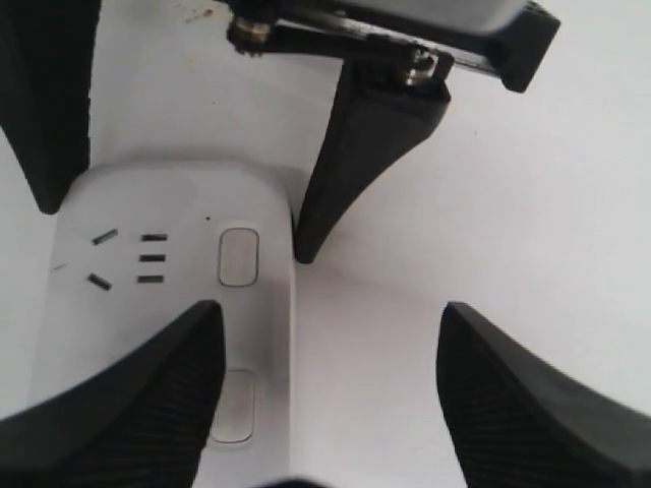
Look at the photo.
The depth of the surface at (429, 175) is 0.192 m.
The z-distance from the camera to the surface at (344, 440) is 0.159 m.
The depth at the surface at (273, 393) is 0.139 m.
The camera sees the surface at (432, 329) at a depth of 0.173 m.
Looking through the camera, the surface at (649, 37) is about 0.221 m away.
